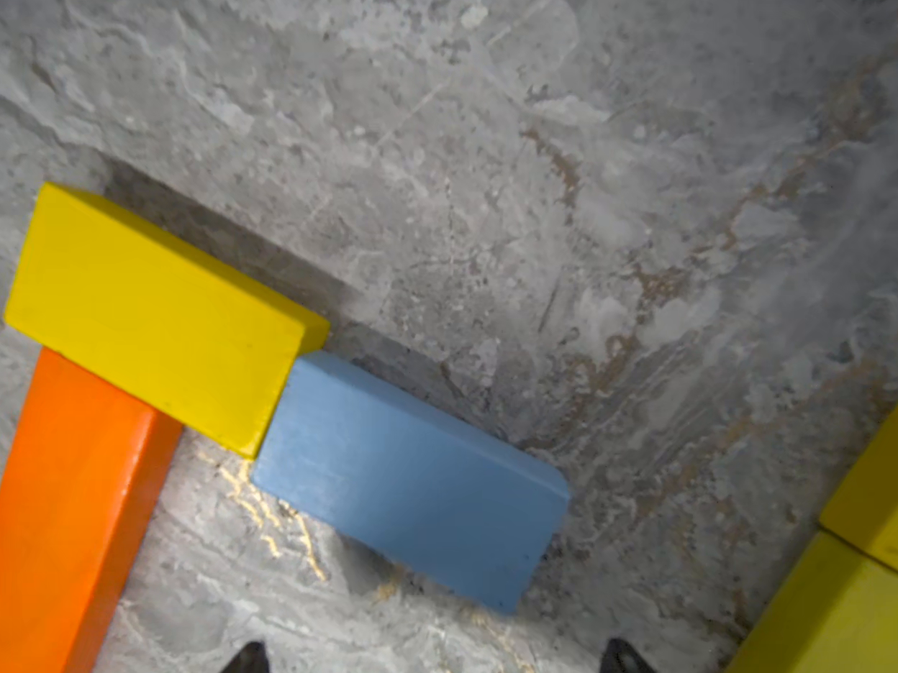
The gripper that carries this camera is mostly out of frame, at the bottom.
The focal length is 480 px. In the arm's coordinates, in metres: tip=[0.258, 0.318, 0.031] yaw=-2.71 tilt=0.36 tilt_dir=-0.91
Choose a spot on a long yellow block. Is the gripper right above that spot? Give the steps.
Long yellow block: pixel (193, 337)
Going straight down, the gripper lands at: (449, 607)
Error right in the image ~ -0.052 m
Error up in the image ~ 0.060 m
Image right, in the arm's axes = (cos(yaw), sin(yaw)) = (cos(-2.71), sin(-2.71)) = (-0.908, -0.418)
Image up, in the arm's axes = (-sin(yaw), cos(yaw)) = (0.418, -0.908)
Move = error right * image right + error up * image up = -0.052 * (-0.908, -0.418) + 0.060 * (0.418, -0.908) = (0.072, -0.033) m
Goal = tip + move = (0.258, 0.318) + (0.072, -0.033) = (0.330, 0.285) m
Length of the move = sqrt(0.072**2 + (-0.033)**2) = 0.079 m
Lined up (within 0.02 m)? 0.079 >= 0.02, so no
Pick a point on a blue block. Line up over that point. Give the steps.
Blue block: pixel (375, 463)
Going straight down, the gripper lands at: (449, 607)
Error right in the image ~ -0.015 m
Error up in the image ~ 0.038 m
Image right, in the arm's axes = (cos(yaw), sin(yaw)) = (cos(-2.71), sin(-2.71)) = (-0.908, -0.418)
Image up, in the arm's axes = (-sin(yaw), cos(yaw)) = (0.418, -0.908)
Move = error right * image right + error up * image up = -0.015 * (-0.908, -0.418) + 0.038 * (0.418, -0.908) = (0.030, -0.028) m
Goal = tip + move = (0.258, 0.318) + (0.030, -0.028) = (0.288, 0.290) m
Length of the move = sqrt(0.030**2 + (-0.028)**2) = 0.041 m
Lined up to begin with (within 0.02 m)? 0.041 >= 0.02, so no
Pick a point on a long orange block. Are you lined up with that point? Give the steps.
Long orange block: pixel (93, 442)
Going straight down, the gripper lands at: (449, 607)
Error right in the image ~ -0.078 m
Error up in the image ~ 0.039 m
Image right, in the arm's axes = (cos(yaw), sin(yaw)) = (cos(-2.71), sin(-2.71)) = (-0.908, -0.418)
Image up, in the arm's axes = (-sin(yaw), cos(yaw)) = (0.418, -0.908)
Move = error right * image right + error up * image up = -0.078 * (-0.908, -0.418) + 0.039 * (0.418, -0.908) = (0.087, -0.003) m
Goal = tip + move = (0.258, 0.318) + (0.087, -0.003) = (0.345, 0.315) m
Length of the move = sqrt(0.087**2 + (-0.003)**2) = 0.087 m
Lined up (within 0.02 m)? 0.087 >= 0.02, so no
